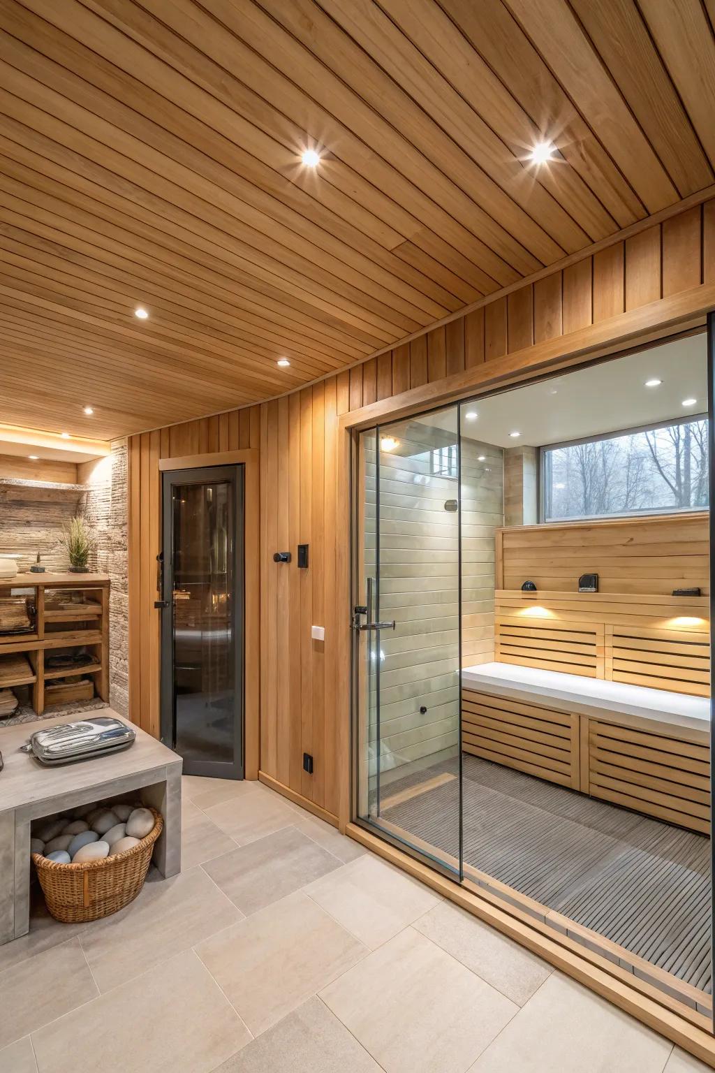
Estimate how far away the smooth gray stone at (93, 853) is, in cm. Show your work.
Edge pixels: (72, 857), (109, 847)
Real span ≈ 16.4 cm
Apparent span = √((109 − 72)² + (857 − 847)²) = 38 px
Focal length ≈ 530 px
Depth = focal length × real span ÷ apparent span = 530 × 16.4 ÷ 38 = 228.7 cm
